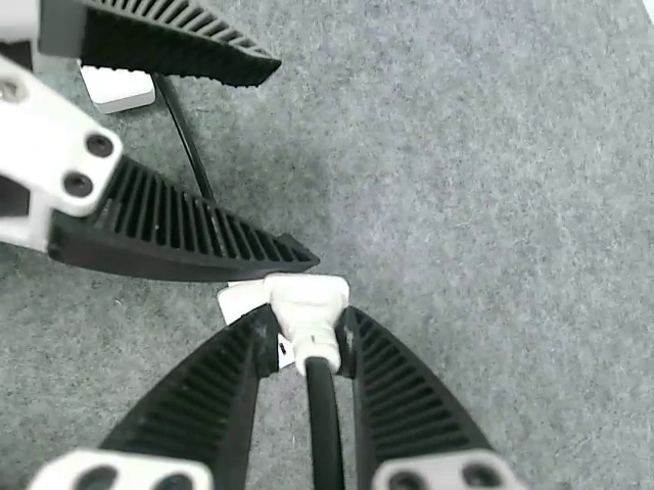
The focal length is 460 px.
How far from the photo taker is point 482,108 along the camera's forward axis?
0.296m

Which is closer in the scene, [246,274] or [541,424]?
[246,274]

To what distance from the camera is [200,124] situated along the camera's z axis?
0.249 m

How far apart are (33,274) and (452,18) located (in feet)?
0.918

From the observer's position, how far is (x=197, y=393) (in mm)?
93

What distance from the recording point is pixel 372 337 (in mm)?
118

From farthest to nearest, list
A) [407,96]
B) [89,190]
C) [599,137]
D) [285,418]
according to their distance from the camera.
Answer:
[599,137] > [407,96] > [285,418] > [89,190]

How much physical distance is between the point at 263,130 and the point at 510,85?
0.166 metres

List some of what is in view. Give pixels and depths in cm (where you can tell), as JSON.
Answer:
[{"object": "white plug", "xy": [305, 304], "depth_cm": 13.2}, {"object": "black cord", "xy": [325, 430]}]

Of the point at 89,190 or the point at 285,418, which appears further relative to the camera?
the point at 285,418

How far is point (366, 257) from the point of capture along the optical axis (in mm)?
270

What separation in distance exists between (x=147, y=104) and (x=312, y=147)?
0.090m

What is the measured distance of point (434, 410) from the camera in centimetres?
9.1

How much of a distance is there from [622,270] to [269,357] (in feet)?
0.957

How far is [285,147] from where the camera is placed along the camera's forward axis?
0.261m

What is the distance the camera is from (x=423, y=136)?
284 mm

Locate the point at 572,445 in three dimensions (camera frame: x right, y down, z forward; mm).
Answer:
(155, 132, 304)

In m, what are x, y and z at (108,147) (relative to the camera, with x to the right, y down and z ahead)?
(-0.052, -0.022, 0.105)
